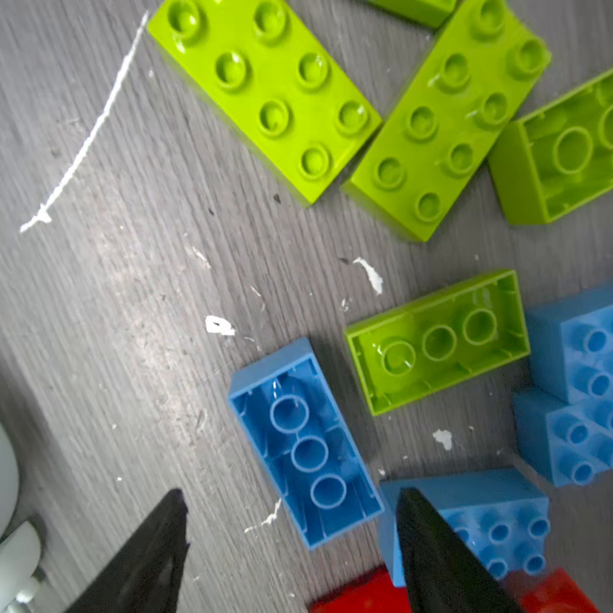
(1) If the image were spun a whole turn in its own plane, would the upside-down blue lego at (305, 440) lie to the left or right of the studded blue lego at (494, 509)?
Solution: left
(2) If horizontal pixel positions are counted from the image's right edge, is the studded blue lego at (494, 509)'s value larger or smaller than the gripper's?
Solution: smaller
